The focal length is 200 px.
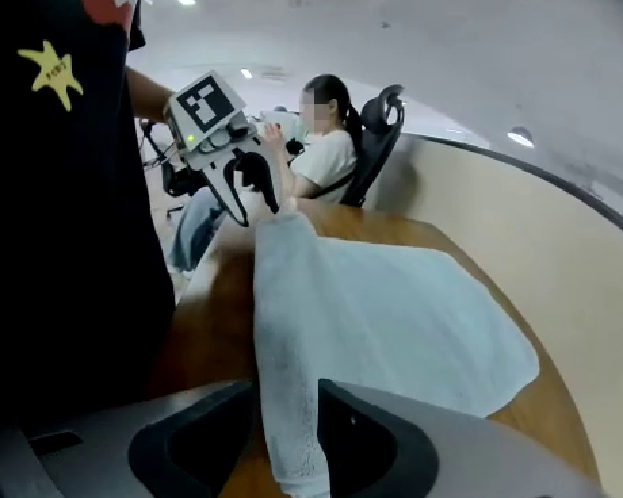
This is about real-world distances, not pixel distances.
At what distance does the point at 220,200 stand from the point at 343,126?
2.575 feet

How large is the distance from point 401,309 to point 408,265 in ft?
0.420

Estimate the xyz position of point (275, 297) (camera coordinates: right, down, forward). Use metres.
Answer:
(-0.038, 0.052, 0.214)

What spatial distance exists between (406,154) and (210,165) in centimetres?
85.5

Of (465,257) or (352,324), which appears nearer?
(352,324)

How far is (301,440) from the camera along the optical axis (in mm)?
104

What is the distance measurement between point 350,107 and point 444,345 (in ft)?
3.091

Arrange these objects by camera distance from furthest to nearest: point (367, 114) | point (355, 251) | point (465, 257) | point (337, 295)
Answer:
point (367, 114) > point (465, 257) > point (355, 251) > point (337, 295)

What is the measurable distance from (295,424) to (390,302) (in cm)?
18.6

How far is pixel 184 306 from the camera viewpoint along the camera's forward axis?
179 millimetres

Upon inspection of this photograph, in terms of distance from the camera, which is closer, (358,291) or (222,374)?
(222,374)

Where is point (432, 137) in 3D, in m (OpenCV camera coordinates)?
(0.470, -0.437, 0.718)

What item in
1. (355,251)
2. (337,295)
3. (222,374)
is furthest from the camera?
(355,251)

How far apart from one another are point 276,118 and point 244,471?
1.614 meters

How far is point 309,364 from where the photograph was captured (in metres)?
0.156

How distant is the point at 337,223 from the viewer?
457 millimetres

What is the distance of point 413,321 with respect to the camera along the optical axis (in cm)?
23.1

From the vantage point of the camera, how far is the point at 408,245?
17.34 inches

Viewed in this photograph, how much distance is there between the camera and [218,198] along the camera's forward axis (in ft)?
0.864

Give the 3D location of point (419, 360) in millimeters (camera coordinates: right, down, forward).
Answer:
(114, 110, 182)

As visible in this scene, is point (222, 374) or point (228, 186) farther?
point (228, 186)

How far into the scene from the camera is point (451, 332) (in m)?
0.229

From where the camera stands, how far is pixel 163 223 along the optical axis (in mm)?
1664
